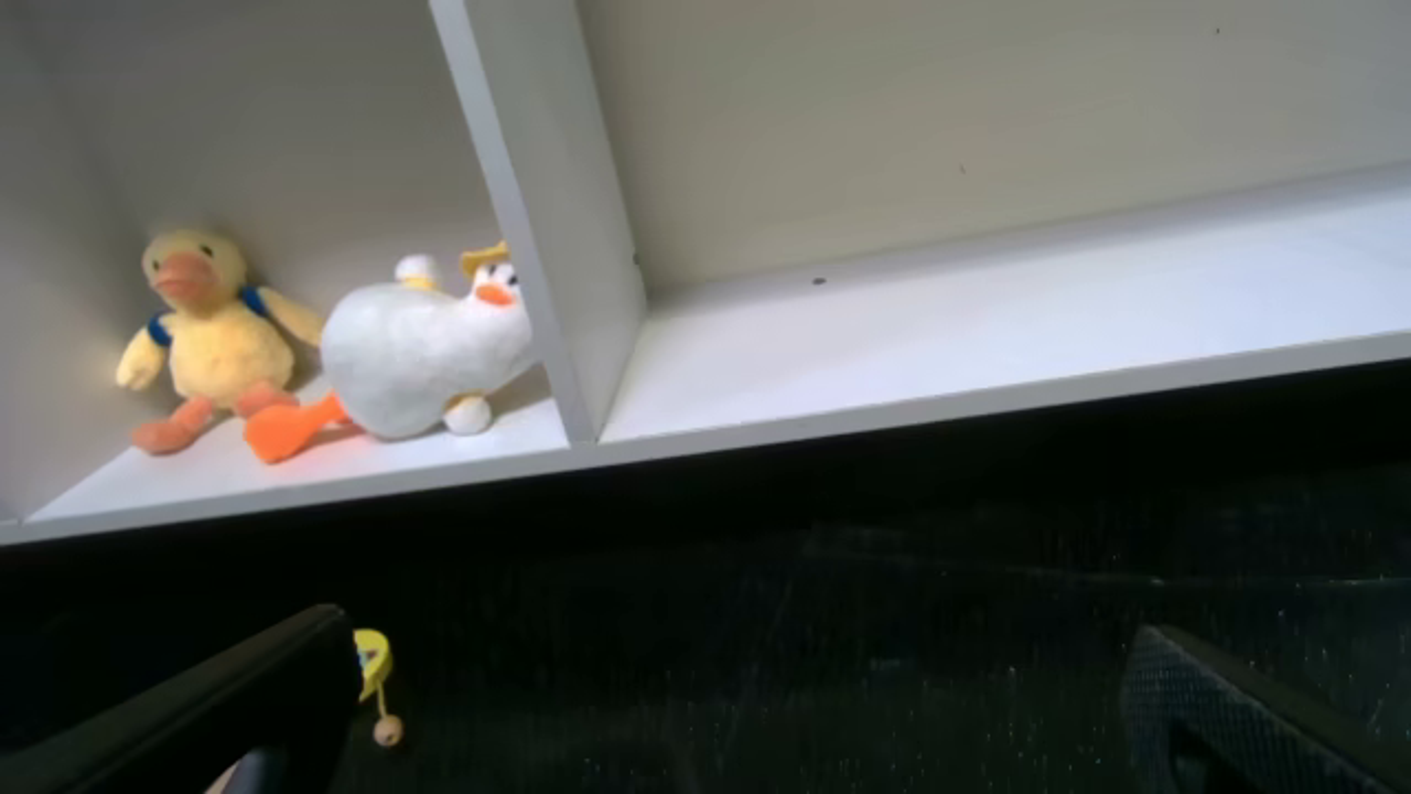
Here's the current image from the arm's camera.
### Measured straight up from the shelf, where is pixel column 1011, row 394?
0.0 cm.

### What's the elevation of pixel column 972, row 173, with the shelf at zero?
3.9 cm.

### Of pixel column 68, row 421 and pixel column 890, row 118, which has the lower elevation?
Pixel column 68, row 421.

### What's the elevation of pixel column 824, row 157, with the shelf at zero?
6.6 cm.

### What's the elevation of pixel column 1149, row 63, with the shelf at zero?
8.5 cm.

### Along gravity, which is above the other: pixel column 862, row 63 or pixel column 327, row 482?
Pixel column 862, row 63.

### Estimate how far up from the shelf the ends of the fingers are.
8.4 cm.

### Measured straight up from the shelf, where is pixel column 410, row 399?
2.4 cm.

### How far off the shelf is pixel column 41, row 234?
12.4 cm.

